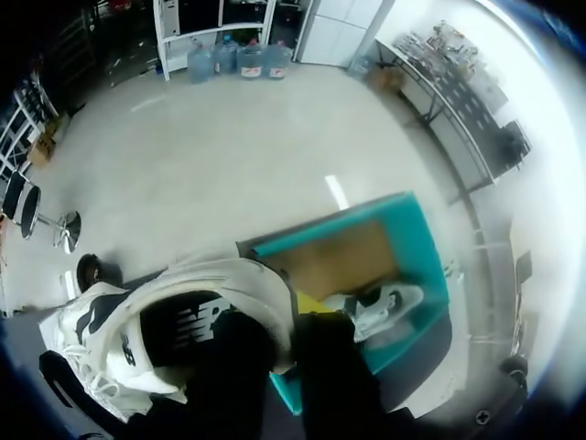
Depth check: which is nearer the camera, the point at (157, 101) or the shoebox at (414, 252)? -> Between the point at (157, 101) and the shoebox at (414, 252), the one more in the foreground is the shoebox at (414, 252).
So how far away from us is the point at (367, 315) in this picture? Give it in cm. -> Relative to the camera, the point at (367, 315) sits at a depth of 32.4 cm.
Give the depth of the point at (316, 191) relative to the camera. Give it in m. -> In camera coordinates, the point at (316, 191) has a depth of 1.385 m.
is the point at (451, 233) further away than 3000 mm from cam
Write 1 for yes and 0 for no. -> 0
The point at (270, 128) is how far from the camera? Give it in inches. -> The point at (270, 128) is at a depth of 58.1 in.
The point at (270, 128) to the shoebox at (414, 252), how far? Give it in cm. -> Measured in 3D, the distance from the point at (270, 128) to the shoebox at (414, 252) is 144.9 cm.
